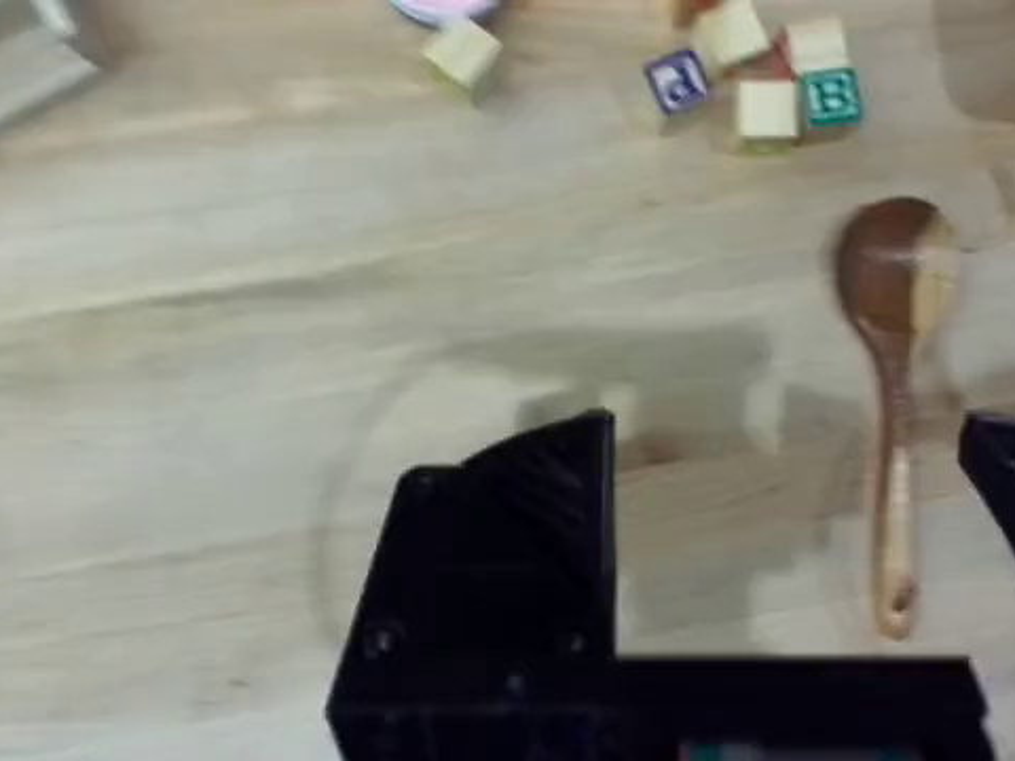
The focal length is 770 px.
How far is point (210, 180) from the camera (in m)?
0.43
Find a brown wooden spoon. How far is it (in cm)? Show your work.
Pixel: (897, 256)
Edges: (896, 199), (896, 637)
Span in the image = 637 − 199 = 438 px
True span ≈ 23.8 cm
Depth = focal length × true span / span in the image = 770 × 23.8 / 438 = 41.8 cm
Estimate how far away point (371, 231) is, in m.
0.43
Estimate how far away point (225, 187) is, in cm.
42.6
